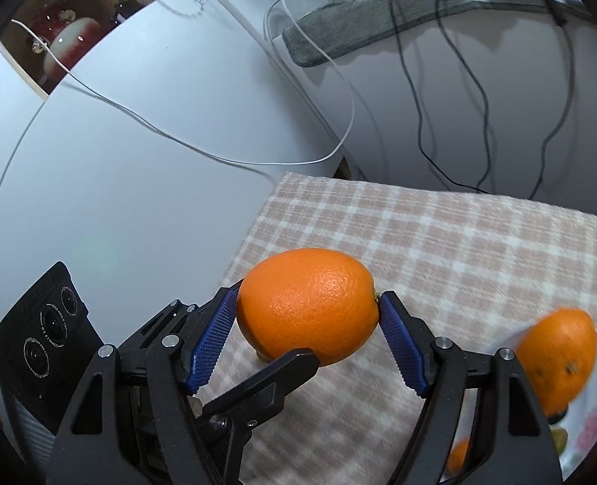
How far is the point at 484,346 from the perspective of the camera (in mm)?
141

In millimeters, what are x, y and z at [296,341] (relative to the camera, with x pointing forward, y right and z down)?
(95, -1, 41)

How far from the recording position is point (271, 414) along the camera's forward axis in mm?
76

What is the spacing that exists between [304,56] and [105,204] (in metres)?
0.371

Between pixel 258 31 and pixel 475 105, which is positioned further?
pixel 258 31

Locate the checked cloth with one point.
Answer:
(459, 250)

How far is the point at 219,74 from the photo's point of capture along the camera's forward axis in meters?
0.294

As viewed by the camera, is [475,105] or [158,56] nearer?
[158,56]

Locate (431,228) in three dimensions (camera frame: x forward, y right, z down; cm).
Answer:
(21.8, 13.4, -1.3)

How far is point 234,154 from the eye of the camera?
1.158 ft

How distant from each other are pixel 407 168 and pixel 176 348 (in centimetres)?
52.8

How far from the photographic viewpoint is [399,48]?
230mm

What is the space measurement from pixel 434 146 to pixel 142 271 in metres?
0.529

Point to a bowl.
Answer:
(595,426)

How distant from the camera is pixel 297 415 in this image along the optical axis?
204 millimetres

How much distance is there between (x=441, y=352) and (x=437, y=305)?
141mm

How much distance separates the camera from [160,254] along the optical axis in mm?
304

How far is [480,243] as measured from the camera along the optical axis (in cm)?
18.0

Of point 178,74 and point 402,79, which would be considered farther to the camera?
point 402,79
